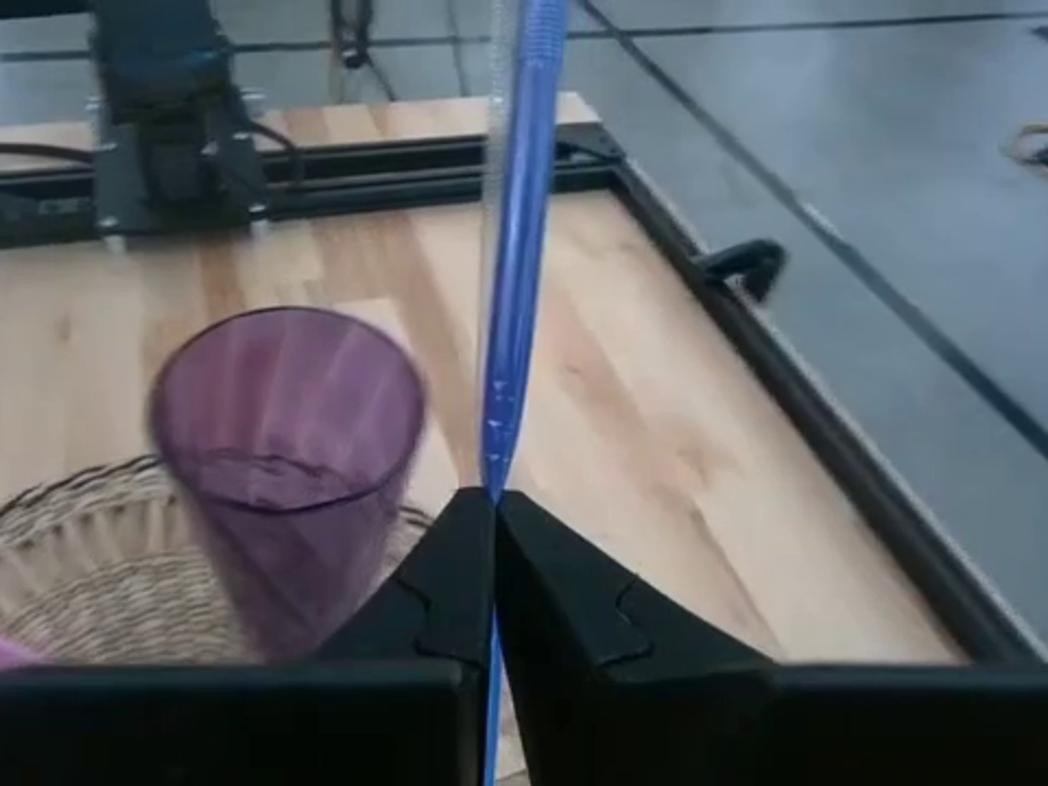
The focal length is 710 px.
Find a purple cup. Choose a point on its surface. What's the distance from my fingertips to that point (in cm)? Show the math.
Where the fingertips would meet: pixel (494, 519), depth ≈ 10.9 cm
Purple cup: pixel (289, 389), depth ≈ 27.1 cm
Ahead = object depth − fingertip depth = 27.1 − 10.9 = 16.2 cm
Right of the fingertips ≈ -6.3 cm
Down from the fingertips ≈ -2.2 cm
Distance = √(ahead² + right² + down²) = √(16.2² + (-6.3)² + (-2.2)²) = 17.5 cm
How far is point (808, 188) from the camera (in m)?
2.322
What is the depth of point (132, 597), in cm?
34.0
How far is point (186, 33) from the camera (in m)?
0.451
